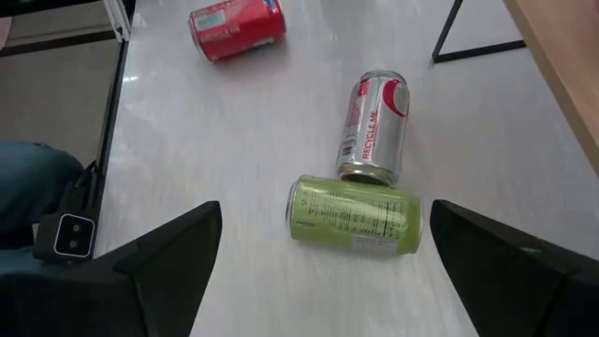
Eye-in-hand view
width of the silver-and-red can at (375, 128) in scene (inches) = 2.3
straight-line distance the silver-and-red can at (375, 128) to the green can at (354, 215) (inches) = 3.5
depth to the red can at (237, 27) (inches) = 15.1
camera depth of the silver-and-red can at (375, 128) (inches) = 11.7
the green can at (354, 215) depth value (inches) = 10.7
